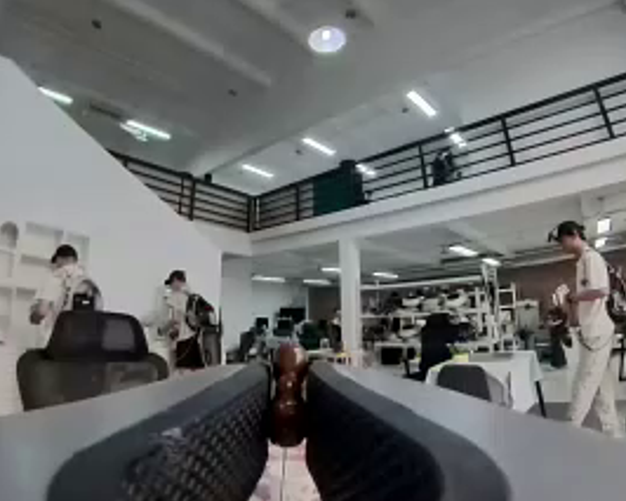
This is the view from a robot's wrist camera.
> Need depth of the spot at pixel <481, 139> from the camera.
485.4cm.
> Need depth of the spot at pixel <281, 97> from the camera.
688.7cm.
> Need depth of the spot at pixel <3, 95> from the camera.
276.5cm.
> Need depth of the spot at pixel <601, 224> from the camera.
498.8cm.
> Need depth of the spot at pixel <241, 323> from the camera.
719.7cm.
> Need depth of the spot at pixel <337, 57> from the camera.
613.9cm.
